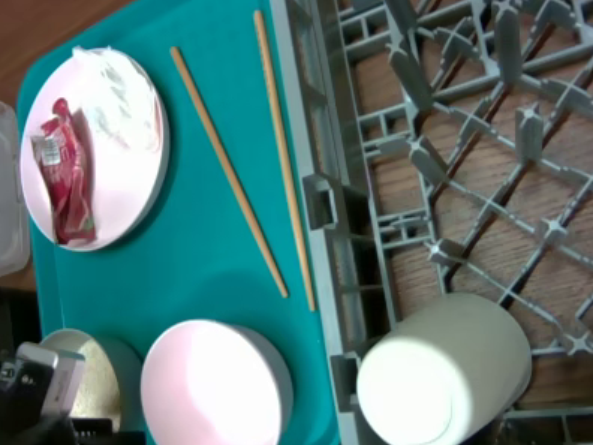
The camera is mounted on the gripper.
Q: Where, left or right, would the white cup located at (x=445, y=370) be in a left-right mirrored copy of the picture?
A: left
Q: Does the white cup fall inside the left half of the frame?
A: no
